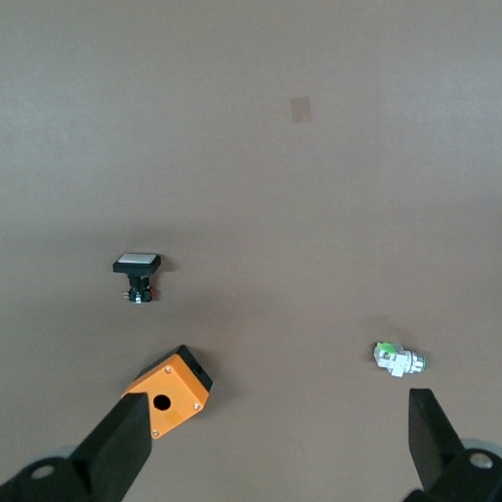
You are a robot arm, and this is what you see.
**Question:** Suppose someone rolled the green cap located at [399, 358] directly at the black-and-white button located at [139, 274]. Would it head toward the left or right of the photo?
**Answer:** Left

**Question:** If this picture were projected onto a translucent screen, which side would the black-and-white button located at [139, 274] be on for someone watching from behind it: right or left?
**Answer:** Right

